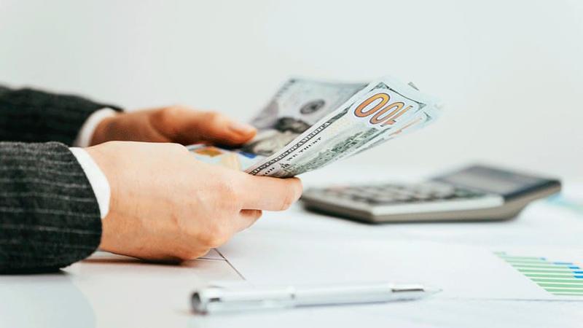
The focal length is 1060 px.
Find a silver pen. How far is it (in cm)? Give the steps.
Position in the image: (303, 296)
Edge pixels: (192, 300), (439, 289)
Span in the image = sqrt((439 - 192)^2 + (300 - 289)^2) = 247 px
Physical span: about 12.6 cm
Depth = focal length * physical span / span in the image = 1060 * 12.6 / 247 = 54.1 cm
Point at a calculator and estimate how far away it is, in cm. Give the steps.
Position in the image: (436, 197)
Edge pixels: (305, 206), (559, 189)
Span in the image = sqrt((559 - 305)^2 + (206 - 189)^2) = 255 px
Physical span: about 19.4 cm
Depth = focal length * physical span / span in the image = 1060 * 19.4 / 255 = 80.6 cm
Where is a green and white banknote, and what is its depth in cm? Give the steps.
Position in the image: (326, 125)
Edge pixels: (197, 157), (435, 98)
Span in the image = sqrt((435 - 197)^2 + (157 - 98)^2) = 245 px
Physical span: about 14.4 cm
Depth = focal length * physical span / span in the image = 1060 * 14.4 / 245 = 62.3 cm
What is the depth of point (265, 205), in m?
0.619
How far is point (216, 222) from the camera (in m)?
0.593
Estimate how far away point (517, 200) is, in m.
0.810
